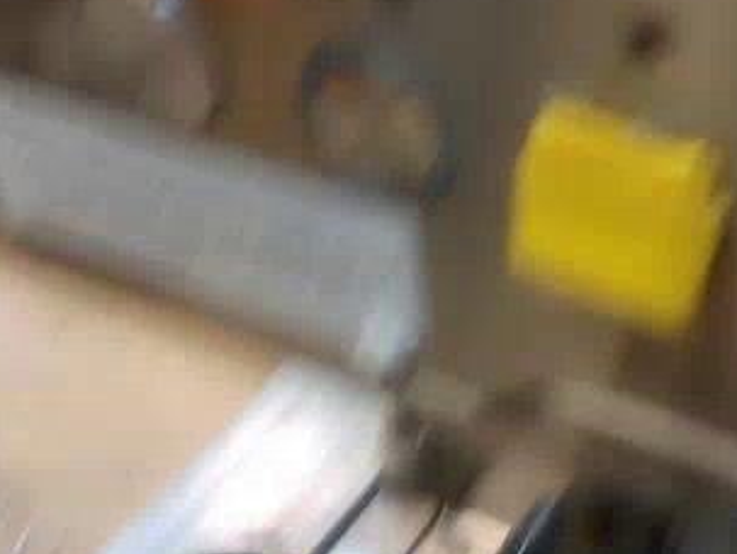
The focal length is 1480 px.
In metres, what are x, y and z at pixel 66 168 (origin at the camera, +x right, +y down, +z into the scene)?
(-0.039, -0.014, 0.199)

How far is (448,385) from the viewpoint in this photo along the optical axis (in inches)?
7.38

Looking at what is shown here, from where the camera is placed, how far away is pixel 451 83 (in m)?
0.155

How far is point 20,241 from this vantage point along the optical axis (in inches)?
8.51

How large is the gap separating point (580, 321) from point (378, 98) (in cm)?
3.4

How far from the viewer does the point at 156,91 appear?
0.180 m

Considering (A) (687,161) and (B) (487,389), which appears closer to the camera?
(A) (687,161)

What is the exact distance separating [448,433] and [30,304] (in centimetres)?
40.1

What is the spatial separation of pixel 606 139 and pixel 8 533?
358 millimetres

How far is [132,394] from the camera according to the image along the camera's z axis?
1.738 ft

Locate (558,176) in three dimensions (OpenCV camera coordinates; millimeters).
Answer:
(20, -10, 153)

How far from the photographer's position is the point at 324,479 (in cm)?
42.7

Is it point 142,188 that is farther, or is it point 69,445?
point 69,445

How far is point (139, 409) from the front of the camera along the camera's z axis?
1.719 ft

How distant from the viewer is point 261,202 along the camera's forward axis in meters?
0.184

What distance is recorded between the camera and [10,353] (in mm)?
550

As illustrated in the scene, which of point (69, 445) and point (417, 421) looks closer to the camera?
point (417, 421)

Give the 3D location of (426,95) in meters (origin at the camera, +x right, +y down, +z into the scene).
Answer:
(0.006, -0.019, 0.158)

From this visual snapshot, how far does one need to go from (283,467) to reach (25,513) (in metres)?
0.104

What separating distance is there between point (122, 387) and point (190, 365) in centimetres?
2.5

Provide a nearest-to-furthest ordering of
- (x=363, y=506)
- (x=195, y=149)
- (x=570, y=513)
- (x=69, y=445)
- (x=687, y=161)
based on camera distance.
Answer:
(x=687, y=161) < (x=195, y=149) < (x=570, y=513) < (x=363, y=506) < (x=69, y=445)

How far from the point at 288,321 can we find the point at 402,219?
30 mm

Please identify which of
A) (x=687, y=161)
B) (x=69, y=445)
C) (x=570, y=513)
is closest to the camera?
(x=687, y=161)
